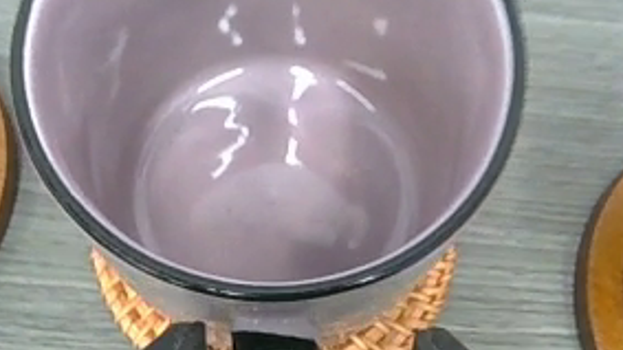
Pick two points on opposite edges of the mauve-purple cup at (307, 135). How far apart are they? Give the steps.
Physical span: about 8.2 cm
Endpoints: (106, 259), (514, 10)
Apparent span = sqrt((514 - 106)^2 + (259 - 10)^2) = 478 px
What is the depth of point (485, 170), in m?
0.145
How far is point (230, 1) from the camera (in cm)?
19.5
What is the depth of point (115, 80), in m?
0.182
